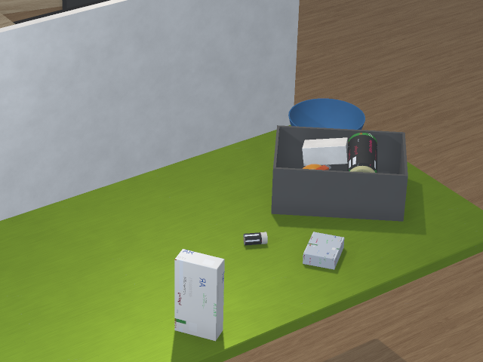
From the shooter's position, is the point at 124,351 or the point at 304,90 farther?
the point at 304,90

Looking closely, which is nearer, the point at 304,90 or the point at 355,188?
the point at 355,188

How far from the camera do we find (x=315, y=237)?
307.7 cm

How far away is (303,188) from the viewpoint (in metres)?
3.165

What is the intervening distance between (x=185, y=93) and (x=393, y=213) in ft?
2.180

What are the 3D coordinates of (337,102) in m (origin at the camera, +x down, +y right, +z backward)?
(-0.198, 0.242, -3.539)

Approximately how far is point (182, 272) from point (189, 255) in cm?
3.6

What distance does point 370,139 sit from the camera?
324.3 cm

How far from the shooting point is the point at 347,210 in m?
3.186

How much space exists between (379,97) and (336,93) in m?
0.161

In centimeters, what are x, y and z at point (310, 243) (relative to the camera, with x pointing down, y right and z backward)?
(13.6, 15.0, -305.3)

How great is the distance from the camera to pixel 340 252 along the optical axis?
3064 millimetres

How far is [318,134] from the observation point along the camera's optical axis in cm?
331.2

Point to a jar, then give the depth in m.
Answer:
(362, 153), 3.199 m

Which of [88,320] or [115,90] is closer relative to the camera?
[88,320]

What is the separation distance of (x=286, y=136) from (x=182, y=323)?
2.237 feet

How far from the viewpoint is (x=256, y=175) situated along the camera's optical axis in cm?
334.9

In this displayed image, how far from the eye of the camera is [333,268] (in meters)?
3.019
